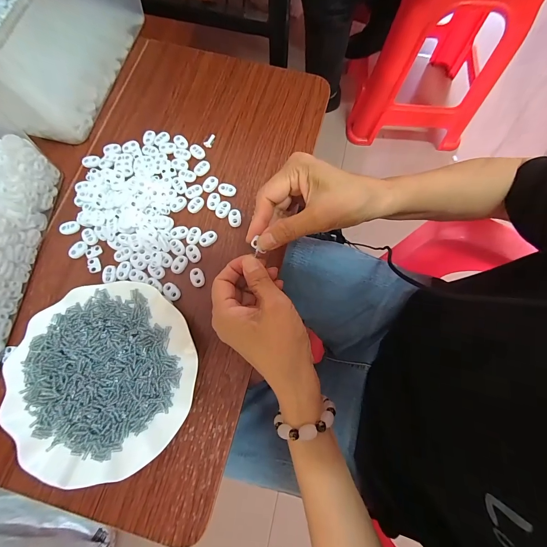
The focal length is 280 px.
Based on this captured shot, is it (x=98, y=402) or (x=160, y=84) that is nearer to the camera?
(x=98, y=402)

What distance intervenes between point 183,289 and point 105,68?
344mm

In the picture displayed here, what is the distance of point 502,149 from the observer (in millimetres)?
1834

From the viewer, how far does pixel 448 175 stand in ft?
0.97

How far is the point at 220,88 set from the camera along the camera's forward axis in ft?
1.31

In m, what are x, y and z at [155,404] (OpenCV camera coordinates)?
(-0.116, 0.130, 0.282)

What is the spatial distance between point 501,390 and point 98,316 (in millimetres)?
531

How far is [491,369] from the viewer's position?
1.361ft

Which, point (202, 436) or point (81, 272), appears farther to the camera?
point (81, 272)

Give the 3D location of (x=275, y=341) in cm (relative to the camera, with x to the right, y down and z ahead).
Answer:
(0.2, 5.3, 22.1)

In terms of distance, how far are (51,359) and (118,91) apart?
36.2 cm

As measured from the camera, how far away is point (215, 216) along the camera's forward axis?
350 millimetres

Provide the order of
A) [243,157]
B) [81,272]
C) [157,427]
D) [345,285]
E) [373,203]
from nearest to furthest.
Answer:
[373,203]
[157,427]
[81,272]
[243,157]
[345,285]

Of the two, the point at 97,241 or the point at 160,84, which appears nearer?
the point at 97,241

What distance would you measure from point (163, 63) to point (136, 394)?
1.484 ft

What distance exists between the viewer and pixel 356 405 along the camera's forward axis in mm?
385

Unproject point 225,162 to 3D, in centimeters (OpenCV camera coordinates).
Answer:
(-6.3, -14.6, 36.9)

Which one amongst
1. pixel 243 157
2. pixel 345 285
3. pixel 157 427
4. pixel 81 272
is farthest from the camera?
pixel 345 285

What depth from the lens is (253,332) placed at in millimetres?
225

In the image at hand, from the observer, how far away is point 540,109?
5.442 ft

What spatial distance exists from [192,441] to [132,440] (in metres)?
0.06

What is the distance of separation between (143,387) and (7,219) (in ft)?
0.75

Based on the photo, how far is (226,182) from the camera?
1.184ft
